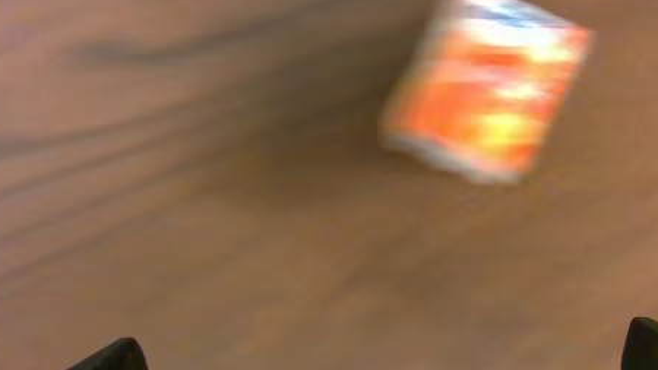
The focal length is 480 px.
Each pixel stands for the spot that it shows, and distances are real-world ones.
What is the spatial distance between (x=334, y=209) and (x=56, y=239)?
0.111 metres

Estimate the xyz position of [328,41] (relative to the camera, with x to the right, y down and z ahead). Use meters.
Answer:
(0.000, -0.061, 0.206)

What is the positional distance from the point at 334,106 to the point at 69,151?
11.0 centimetres

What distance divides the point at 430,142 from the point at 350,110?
3.6 cm

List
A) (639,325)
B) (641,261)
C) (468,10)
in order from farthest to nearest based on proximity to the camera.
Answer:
(468,10) → (641,261) → (639,325)

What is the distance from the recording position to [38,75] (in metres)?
0.213

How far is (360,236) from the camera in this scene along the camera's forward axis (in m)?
0.188

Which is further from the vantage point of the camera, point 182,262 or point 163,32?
point 163,32

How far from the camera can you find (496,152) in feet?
0.620

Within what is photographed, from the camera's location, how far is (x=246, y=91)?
0.669 ft

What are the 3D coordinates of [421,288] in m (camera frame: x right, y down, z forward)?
(0.036, 0.040, 0.181)

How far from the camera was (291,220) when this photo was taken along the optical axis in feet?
0.628

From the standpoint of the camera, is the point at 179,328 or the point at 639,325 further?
the point at 179,328

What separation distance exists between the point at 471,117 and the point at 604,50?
0.072 metres

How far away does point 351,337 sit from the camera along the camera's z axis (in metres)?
0.179

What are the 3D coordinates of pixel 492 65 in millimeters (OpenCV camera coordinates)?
(69, -51, 197)

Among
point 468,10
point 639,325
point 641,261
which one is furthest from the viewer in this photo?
point 468,10

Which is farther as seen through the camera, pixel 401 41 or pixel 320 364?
pixel 401 41

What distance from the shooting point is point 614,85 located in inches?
7.70

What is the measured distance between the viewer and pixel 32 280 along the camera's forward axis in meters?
0.195

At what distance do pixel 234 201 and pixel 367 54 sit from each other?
8.3cm

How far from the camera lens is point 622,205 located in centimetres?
18.2
